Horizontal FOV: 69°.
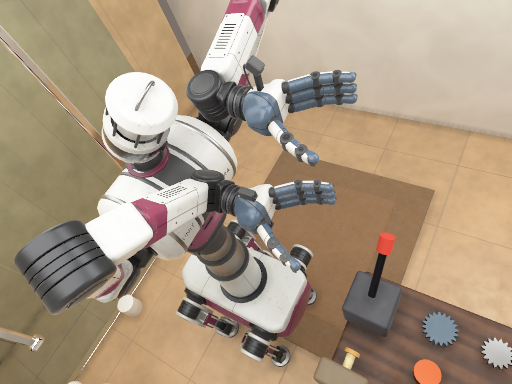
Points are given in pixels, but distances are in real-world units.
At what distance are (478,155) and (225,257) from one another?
1.72 metres

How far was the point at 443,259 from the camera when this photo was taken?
1875mm

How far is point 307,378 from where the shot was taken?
174.7 cm

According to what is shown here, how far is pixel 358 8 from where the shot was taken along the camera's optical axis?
1.93m

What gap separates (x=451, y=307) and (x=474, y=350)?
11.0 centimetres

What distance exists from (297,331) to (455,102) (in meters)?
1.55

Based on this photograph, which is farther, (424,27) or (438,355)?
(424,27)

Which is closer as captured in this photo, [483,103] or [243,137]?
[483,103]

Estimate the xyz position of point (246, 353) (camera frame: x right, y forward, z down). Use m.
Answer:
(-0.036, 1.391, 0.605)

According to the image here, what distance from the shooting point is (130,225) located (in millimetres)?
543

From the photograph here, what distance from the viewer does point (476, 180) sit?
2.06 metres

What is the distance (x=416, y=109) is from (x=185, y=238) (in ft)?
6.41

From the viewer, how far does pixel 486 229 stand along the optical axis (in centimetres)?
189.9

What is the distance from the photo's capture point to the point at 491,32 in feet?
5.61

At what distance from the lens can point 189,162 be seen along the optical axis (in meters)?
0.84

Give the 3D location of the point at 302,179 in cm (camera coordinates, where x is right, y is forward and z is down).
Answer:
(29.3, 234.0, -7.9)

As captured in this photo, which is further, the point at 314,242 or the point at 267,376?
the point at 314,242

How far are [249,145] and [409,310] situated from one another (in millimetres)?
1820

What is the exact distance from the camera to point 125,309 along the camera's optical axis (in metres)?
2.08

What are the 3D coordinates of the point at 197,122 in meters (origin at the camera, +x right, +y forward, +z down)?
(-0.139, 0.881, -0.165)

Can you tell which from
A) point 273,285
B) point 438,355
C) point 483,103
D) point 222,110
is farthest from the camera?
point 483,103

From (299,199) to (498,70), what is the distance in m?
1.71

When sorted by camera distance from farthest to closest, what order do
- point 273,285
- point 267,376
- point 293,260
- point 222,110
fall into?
point 267,376 → point 273,285 → point 222,110 → point 293,260
